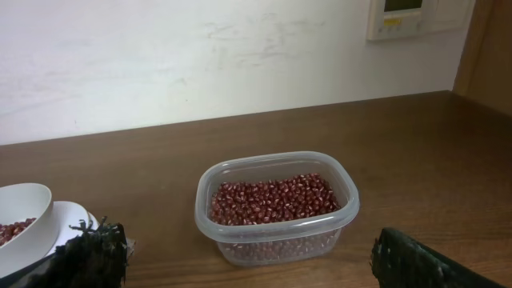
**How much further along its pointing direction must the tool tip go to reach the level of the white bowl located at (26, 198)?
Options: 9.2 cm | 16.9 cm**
16.9 cm

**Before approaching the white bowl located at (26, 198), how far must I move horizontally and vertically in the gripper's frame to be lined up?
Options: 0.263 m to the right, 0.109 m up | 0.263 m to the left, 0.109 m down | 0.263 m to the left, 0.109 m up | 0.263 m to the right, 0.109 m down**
0.263 m to the left, 0.109 m down

